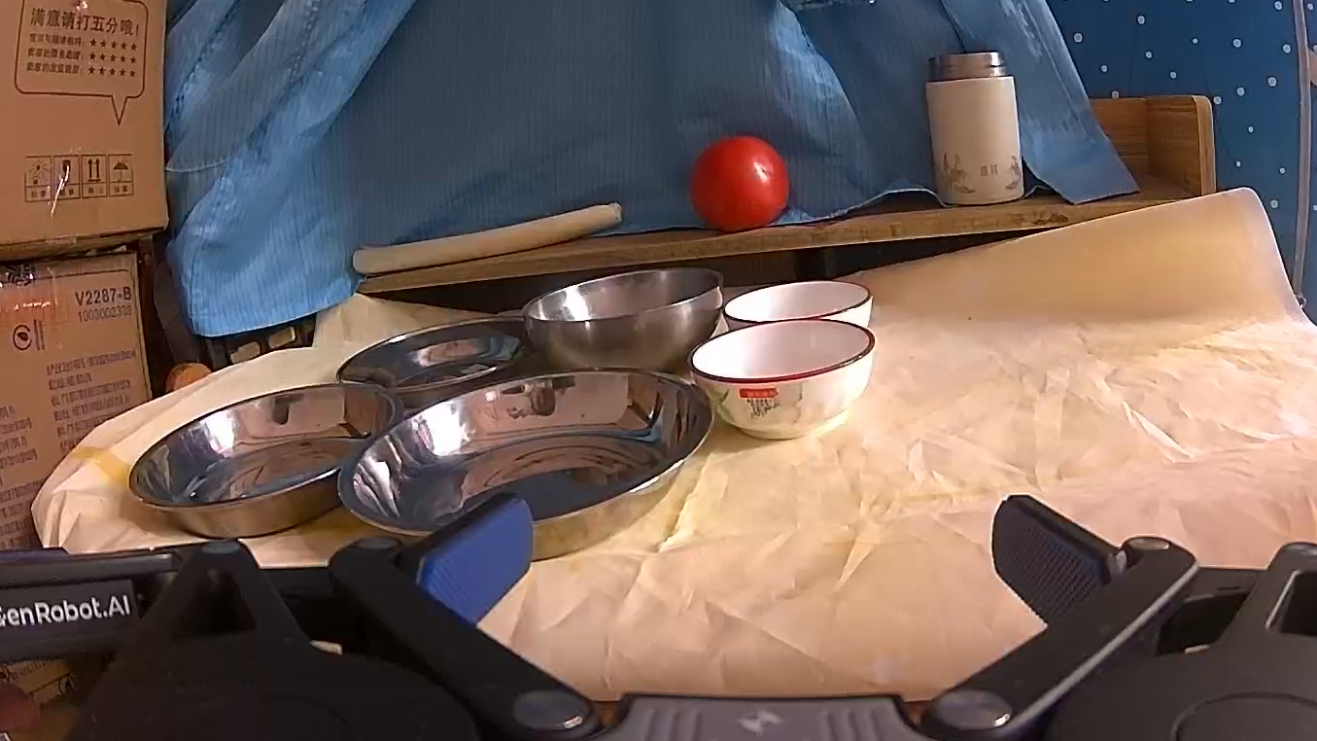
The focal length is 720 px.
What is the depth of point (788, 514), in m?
0.263
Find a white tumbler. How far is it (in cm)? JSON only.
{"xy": [972, 100], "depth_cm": 48.1}
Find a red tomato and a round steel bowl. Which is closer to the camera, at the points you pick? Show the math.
Red tomato: pixel (740, 184), depth ≈ 49.8 cm
Round steel bowl: pixel (254, 469), depth ≈ 31.3 cm
Compare the depths: 31.3 < 49.8
Closer: round steel bowl
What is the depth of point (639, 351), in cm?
40.6
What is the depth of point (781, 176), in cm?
51.0
